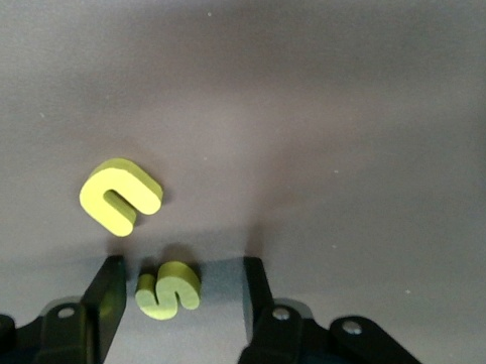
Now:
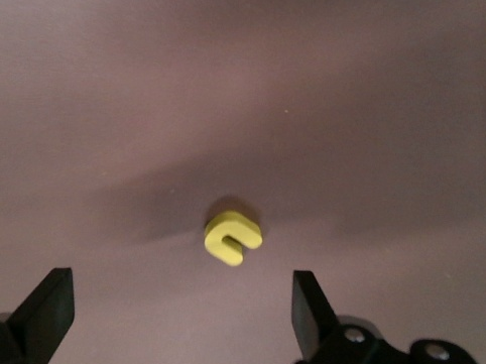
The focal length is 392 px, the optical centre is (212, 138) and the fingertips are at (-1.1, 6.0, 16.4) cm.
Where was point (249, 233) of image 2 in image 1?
[144, 192]
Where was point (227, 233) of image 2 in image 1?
[112, 186]
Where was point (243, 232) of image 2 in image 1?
[135, 189]
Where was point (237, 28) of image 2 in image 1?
out of view
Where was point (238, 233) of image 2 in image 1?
[127, 189]
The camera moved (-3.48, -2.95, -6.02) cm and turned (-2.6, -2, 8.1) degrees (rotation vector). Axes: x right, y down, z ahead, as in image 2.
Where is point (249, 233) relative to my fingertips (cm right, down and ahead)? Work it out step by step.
Match in image 1: (144, 192)
Lens distortion: small
Without the rotation = (144, 192) rotated by (2.6, 2, -8.1) degrees = (165, 182)
Shift in x = 165 - 249 = -84 px
Pixels from centre = 165 - 212 = -47 px
Depth = (focal length * move right - pixels from centre * move ahead) / shift = (392 * (-3.48) - (-47) * (-6.02)) / (-84) = (-1364.16 - 282.94) / (-84) = -1647.1 / (-84) = 19.6 cm
Right of the camera = (x - centre x) * depth / focal length = (249 - 212) * 19.6 / 392 = 1.9 cm
Down from the camera = (y - centre y) * depth / focal length = (233 - 138) * 19.6 / 392 = 4.8 cm
From the fingertips = (right, down, depth) - fingertips = (1.9, 4.8, 19.6) - (-1.1, 6.0, 16.4) = (3.0, -1.2, 3.2) cm
Between the fingers? no
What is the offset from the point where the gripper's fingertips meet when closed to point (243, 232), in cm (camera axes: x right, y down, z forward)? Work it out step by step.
Match in image 1: (135, 189)
Lens distortion: small
Without the rotation = (135, 189) rotated by (2.6, 2, -8.1) degrees = (156, 180)
Shift in x = 156 - 243 = -87 px
Pixels from centre = 156 - 212 = -56 px
Depth = (focal length * move right - pixels from centre * move ahead) / shift = (392 * (-3.48) - (-56) * (-6.02)) / (-87) = (-1364.16 - 337.12) / (-87) = -1701.28 / (-87) = 19.6 cm
Right of the camera = (x - centre x) * depth / focal length = (243 - 212) * 19.6 / 392 = 1.6 cm
Down from the camera = (y - centre y) * depth / focal length = (232 - 138) * 19.6 / 392 = 4.7 cm
From the fingertips = (right, down, depth) - fingertips = (1.6, 4.7, 19.6) - (-1.1, 6.0, 16.4) = (2.7, -1.3, 3.2) cm
Between the fingers? no
